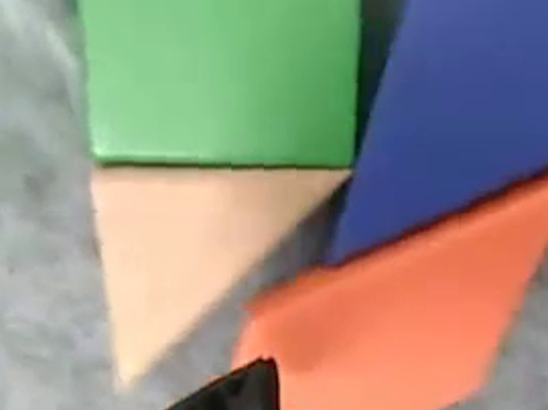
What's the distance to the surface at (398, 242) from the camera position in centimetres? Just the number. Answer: 12.7
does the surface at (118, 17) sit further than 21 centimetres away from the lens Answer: no
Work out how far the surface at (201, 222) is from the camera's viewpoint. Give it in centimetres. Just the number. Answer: 12.8
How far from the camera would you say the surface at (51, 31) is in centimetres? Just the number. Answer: 12.9
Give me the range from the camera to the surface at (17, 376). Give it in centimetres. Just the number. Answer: 14.7
